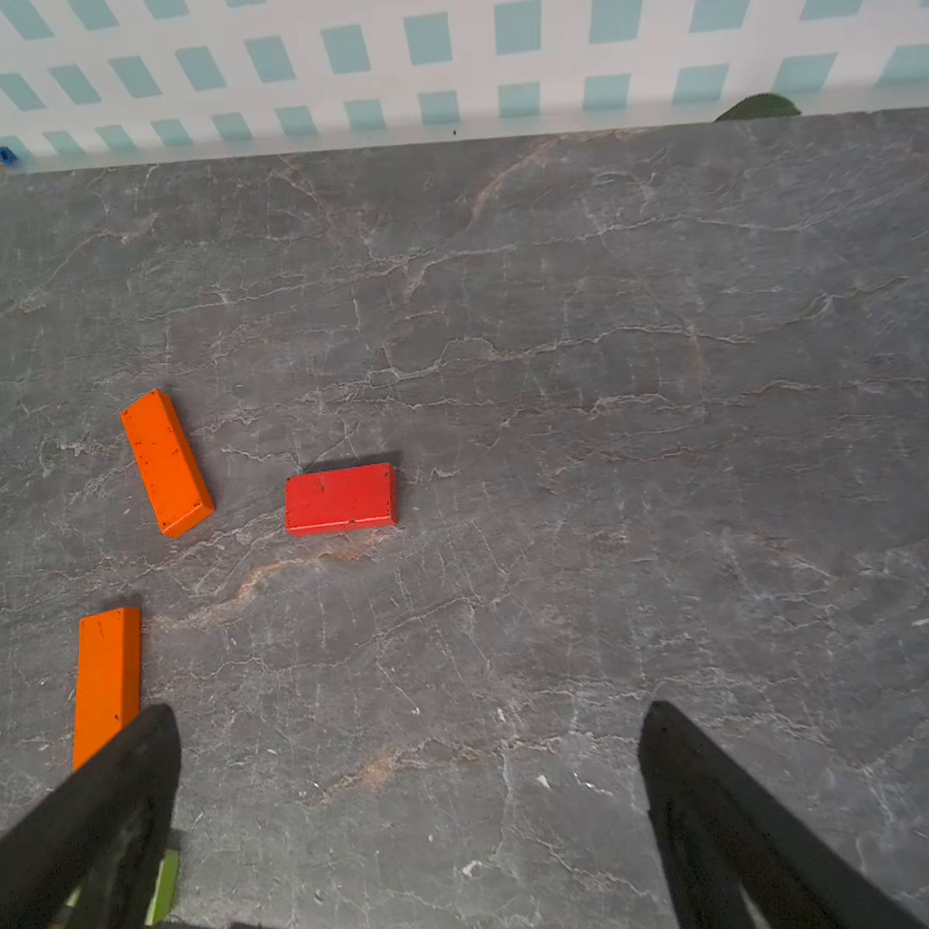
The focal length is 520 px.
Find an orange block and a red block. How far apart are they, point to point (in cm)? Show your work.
Orange block: pixel (156, 437), depth: about 33.0 cm
Red block: pixel (337, 501), depth: about 28.7 cm
Offset across the image: about 12.6 cm
Depth offset = 33.0 - 28.7 = 4.3 cm
Total distance = sqrt(offset across the image^2 + depth offset^2) = sqrt(12.6^2 + 4.3^2) = 13.3 cm
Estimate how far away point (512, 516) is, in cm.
28.0
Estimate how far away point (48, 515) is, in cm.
34.7
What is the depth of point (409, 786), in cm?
24.7
